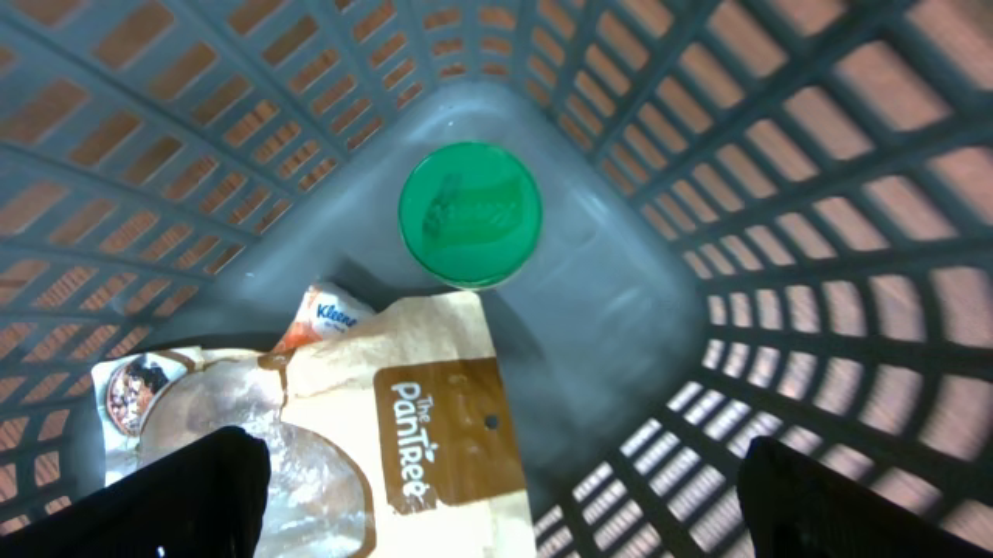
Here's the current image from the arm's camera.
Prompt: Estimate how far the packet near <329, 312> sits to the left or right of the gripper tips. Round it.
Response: left by 9 centimetres

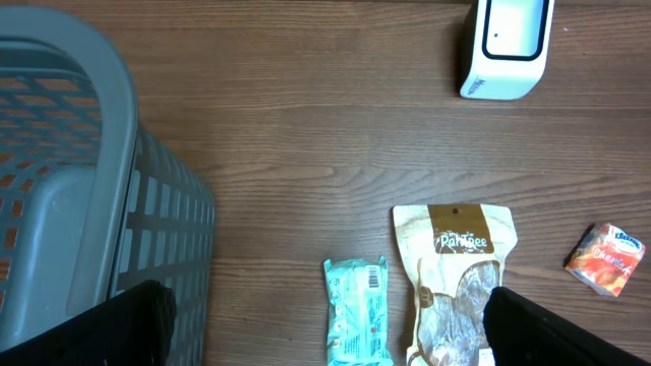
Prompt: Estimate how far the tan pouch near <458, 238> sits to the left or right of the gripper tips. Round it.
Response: right by 16 centimetres

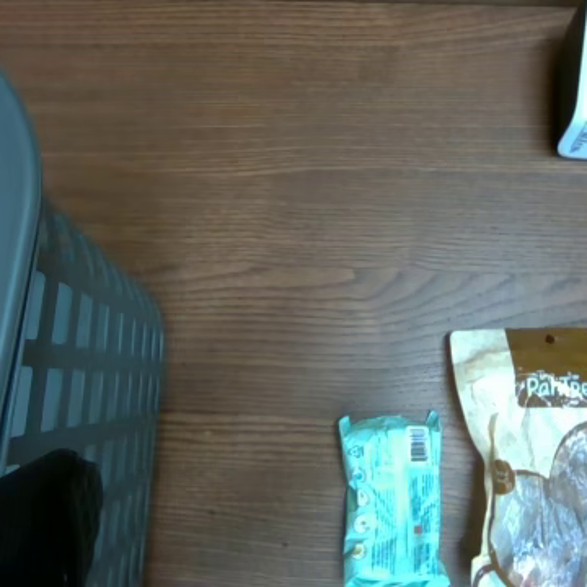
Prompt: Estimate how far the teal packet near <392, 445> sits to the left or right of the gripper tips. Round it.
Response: right by 4 centimetres

